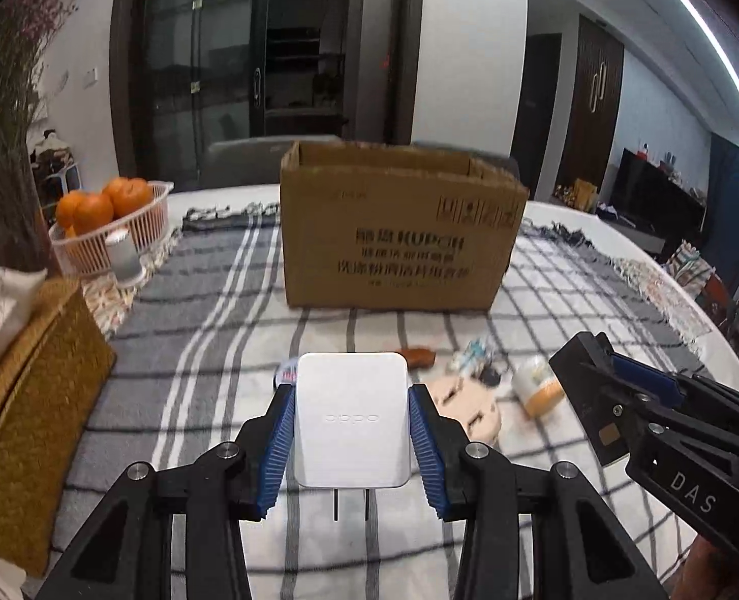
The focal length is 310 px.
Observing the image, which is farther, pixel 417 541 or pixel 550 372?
pixel 550 372

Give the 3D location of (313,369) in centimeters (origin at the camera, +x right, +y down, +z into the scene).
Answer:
(-2.1, 2.7, 11.8)

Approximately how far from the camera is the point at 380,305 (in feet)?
1.072

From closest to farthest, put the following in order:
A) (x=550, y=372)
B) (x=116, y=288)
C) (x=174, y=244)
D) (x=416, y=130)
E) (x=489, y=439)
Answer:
1. (x=489, y=439)
2. (x=550, y=372)
3. (x=116, y=288)
4. (x=174, y=244)
5. (x=416, y=130)

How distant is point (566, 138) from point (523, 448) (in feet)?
9.916

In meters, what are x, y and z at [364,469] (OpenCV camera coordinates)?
(-0.001, 0.063, 0.103)

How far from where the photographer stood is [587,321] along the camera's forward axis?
1.180 ft

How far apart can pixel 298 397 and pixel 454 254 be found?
225mm

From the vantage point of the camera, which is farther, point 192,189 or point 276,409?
point 192,189

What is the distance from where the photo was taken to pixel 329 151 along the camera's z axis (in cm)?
35.2

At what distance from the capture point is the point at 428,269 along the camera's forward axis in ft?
0.985

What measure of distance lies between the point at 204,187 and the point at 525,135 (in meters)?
3.328

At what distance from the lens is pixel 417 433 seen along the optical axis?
0.329 feet

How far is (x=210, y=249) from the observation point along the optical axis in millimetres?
418

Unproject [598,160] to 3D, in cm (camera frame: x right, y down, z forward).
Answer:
(228.4, -140.3, 224.9)

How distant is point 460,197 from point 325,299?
165 mm

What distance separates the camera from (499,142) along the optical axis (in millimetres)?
1458

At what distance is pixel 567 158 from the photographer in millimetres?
2258

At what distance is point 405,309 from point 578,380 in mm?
224

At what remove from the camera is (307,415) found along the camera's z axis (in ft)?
0.358

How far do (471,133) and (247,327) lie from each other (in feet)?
5.207

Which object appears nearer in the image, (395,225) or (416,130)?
(395,225)

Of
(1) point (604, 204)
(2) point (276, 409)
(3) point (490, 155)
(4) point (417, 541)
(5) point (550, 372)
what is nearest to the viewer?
(2) point (276, 409)
